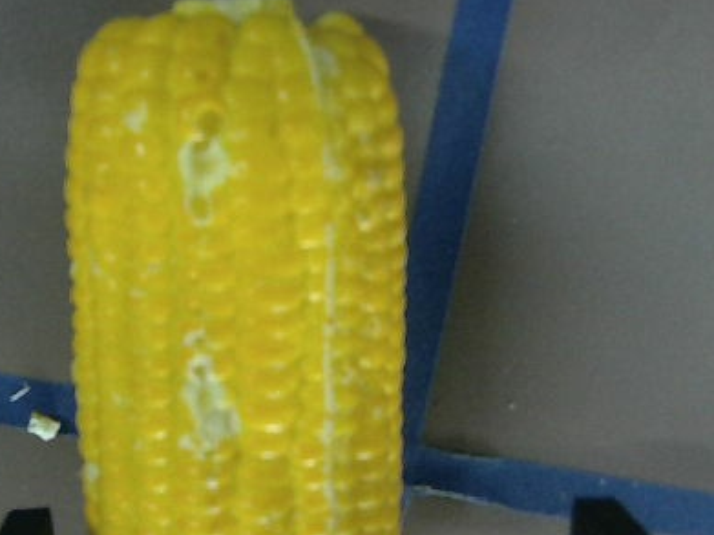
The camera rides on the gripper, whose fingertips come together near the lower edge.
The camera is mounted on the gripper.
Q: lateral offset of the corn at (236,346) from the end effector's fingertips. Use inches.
left 0.5 in
